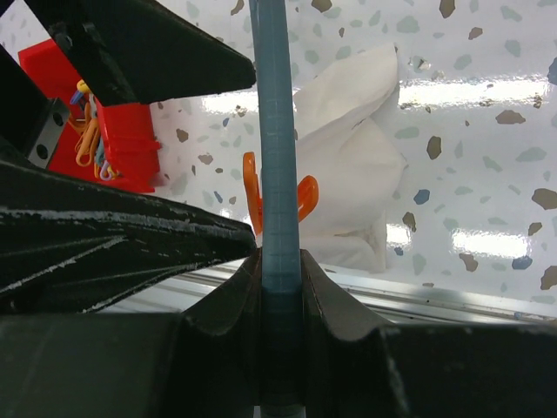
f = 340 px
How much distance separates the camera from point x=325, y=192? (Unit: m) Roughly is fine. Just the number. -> 0.33
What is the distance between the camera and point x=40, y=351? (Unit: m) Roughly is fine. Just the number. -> 0.03
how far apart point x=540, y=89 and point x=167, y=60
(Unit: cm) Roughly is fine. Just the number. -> 29
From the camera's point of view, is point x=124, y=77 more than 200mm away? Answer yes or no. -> No.
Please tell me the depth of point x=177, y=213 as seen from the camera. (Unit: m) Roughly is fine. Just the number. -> 0.09
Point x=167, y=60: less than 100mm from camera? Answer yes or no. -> No.
